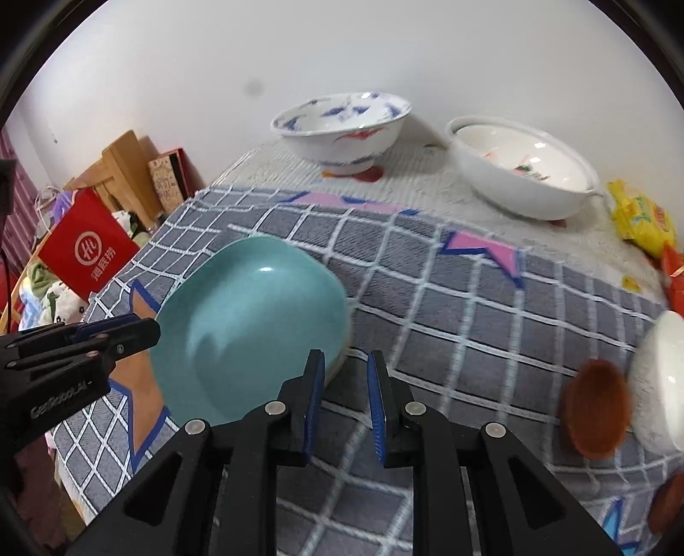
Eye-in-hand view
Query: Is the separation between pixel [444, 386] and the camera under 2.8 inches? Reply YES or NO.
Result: NO.
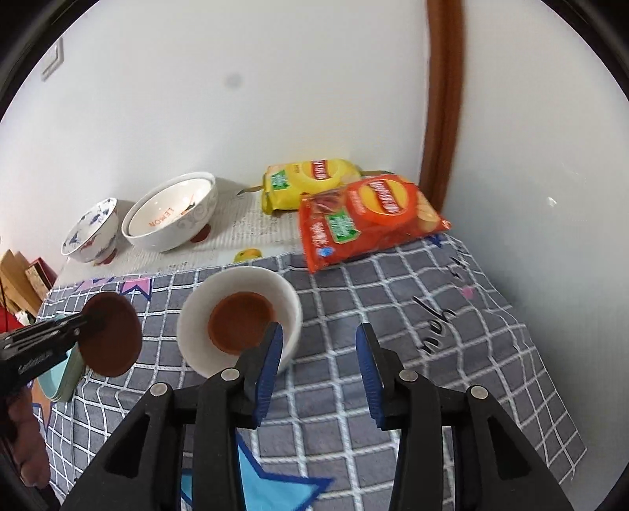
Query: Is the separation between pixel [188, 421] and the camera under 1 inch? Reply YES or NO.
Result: NO.
